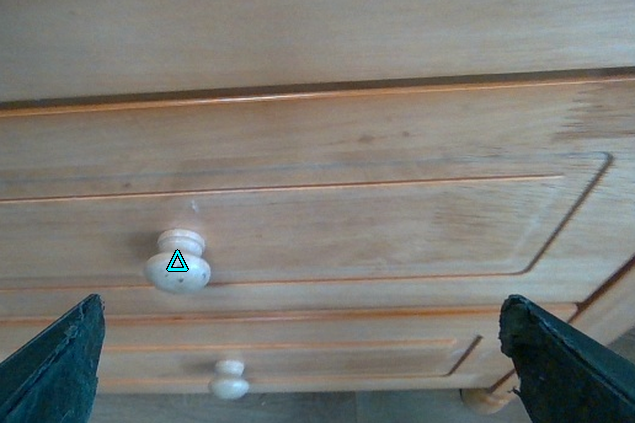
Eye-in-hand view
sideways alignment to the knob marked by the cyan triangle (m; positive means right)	-0.03
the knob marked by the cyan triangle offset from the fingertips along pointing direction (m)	0.06
